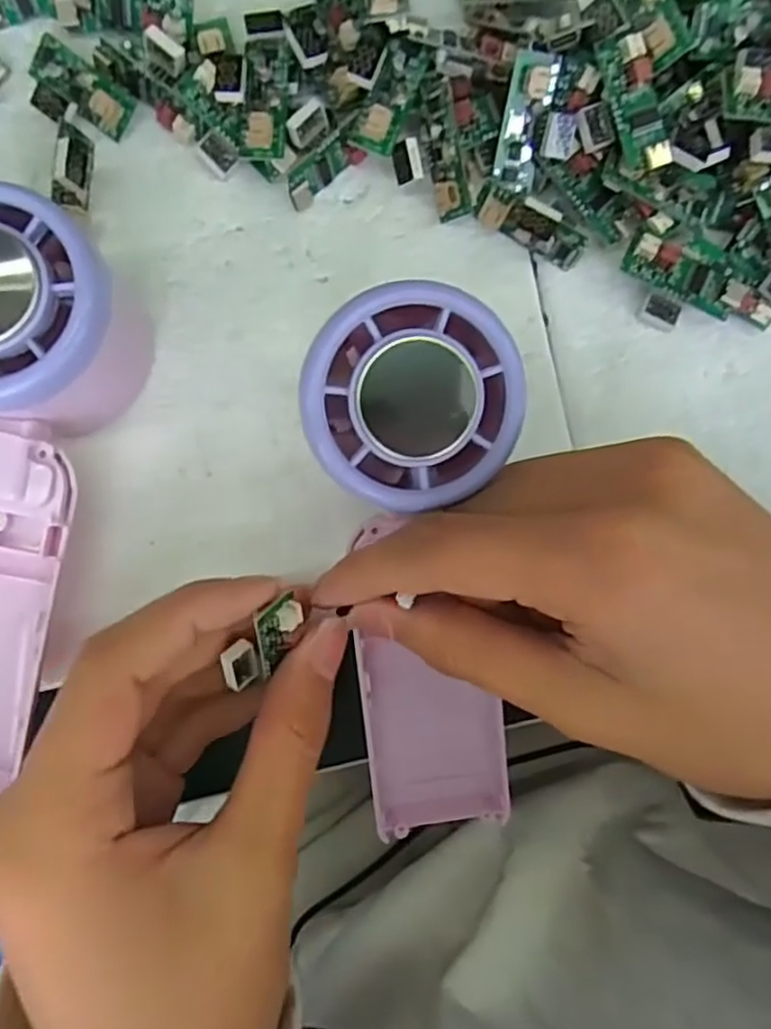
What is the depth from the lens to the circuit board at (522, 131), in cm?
22.1
